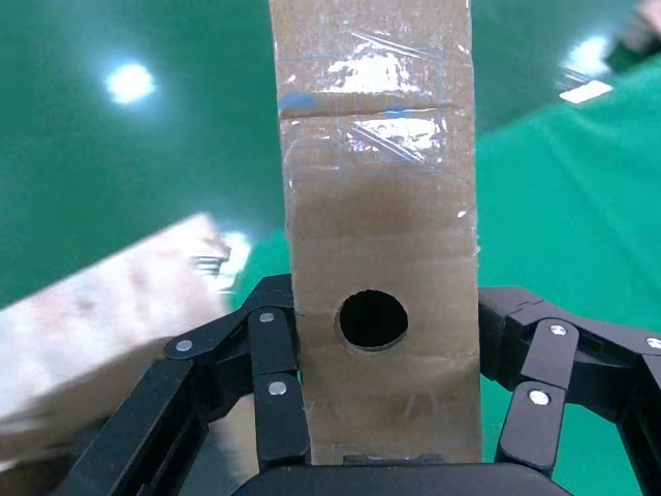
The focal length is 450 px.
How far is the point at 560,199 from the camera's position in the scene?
0.669 metres

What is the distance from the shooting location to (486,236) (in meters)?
0.661

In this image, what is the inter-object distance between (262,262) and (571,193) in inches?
18.63

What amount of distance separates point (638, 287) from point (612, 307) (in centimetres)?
5.3

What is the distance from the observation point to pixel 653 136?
0.696 meters

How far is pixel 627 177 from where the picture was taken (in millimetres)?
677

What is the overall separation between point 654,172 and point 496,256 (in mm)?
291

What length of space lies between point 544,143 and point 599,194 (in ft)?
0.372

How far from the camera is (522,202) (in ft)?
2.198

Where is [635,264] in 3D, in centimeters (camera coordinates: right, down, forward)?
(44.3, 2.3, 63.9)

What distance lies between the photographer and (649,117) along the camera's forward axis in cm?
70.6

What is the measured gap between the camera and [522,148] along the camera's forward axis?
27.38 inches

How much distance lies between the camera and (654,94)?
0.718m

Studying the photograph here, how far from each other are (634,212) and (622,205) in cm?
2.1

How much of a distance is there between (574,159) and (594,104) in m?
0.110

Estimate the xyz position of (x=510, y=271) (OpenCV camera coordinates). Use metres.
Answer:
(0.260, 0.034, 0.641)

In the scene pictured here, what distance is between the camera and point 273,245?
2.107 ft

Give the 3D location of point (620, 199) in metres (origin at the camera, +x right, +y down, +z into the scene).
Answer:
(0.438, -0.072, 0.667)
